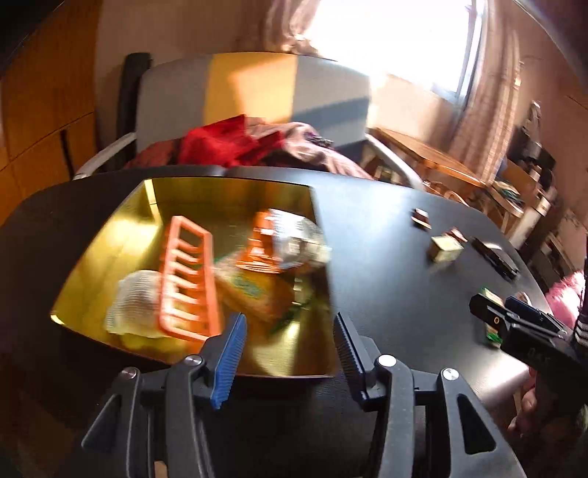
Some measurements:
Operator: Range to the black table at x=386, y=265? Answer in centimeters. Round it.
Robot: 31 centimeters.
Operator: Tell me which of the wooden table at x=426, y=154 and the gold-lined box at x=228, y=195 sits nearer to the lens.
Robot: The gold-lined box.
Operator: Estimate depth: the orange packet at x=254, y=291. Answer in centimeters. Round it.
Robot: 21 centimeters.
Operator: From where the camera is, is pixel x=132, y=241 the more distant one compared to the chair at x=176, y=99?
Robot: No.
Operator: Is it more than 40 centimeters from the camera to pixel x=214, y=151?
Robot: Yes.
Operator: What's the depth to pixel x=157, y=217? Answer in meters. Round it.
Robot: 0.32 meters.
